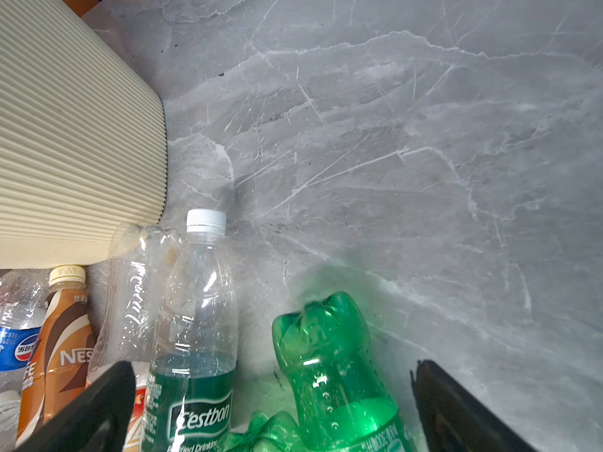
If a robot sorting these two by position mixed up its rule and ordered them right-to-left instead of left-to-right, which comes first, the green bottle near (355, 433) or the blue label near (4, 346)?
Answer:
The green bottle.
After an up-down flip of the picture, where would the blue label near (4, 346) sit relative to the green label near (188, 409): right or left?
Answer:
Left.
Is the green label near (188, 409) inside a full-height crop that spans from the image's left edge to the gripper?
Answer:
Yes.
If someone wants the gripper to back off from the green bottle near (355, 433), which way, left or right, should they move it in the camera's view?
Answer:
Left.
